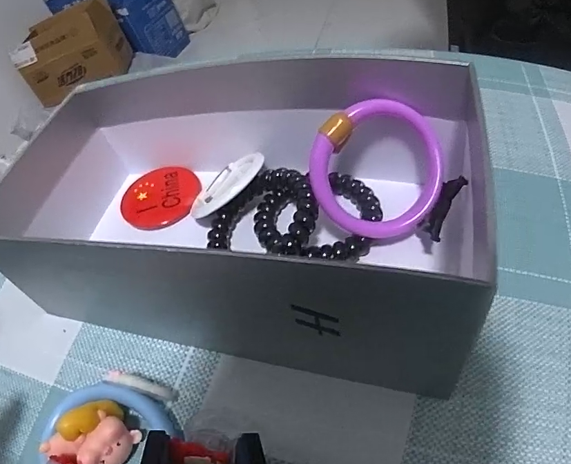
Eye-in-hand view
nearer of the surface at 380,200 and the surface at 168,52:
the surface at 380,200
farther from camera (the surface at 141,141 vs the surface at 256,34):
the surface at 256,34
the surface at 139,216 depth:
19.9 centimeters
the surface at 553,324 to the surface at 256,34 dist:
138.8 centimeters
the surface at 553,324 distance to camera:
13.2 centimeters
